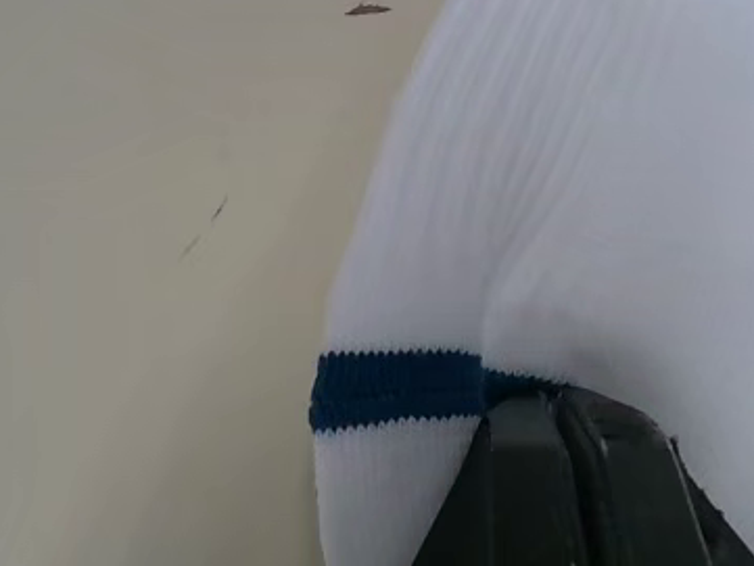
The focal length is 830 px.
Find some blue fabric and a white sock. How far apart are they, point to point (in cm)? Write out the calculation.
Blue fabric: pixel (364, 387), depth ≈ 8.5 cm
White sock: pixel (675, 182), depth ≈ 10.3 cm
Difference across the image ≈ 4.4 cm
Depth difference = 10.3 − 8.5 = 1.8 cm
Total distance = √(difference across the image² + depth difference²) = √(4.4² + 1.8²) = 4.8 cm
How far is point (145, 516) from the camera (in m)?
0.094
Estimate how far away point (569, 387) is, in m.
0.087
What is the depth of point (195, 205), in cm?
10.5
